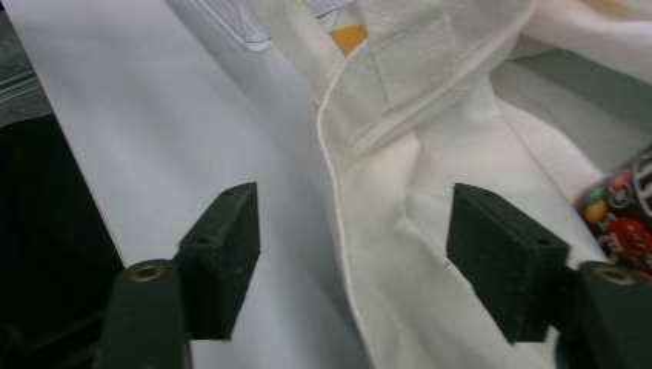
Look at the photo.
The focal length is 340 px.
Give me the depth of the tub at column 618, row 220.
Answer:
The tub at column 618, row 220 sits about 5 in away.
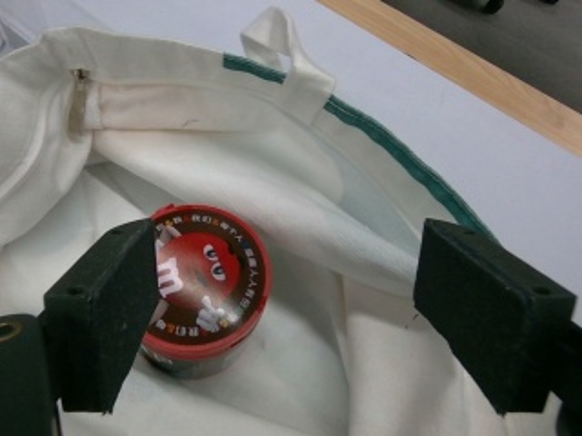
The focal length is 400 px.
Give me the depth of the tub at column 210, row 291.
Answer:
The tub at column 210, row 291 sits about 6 in away.
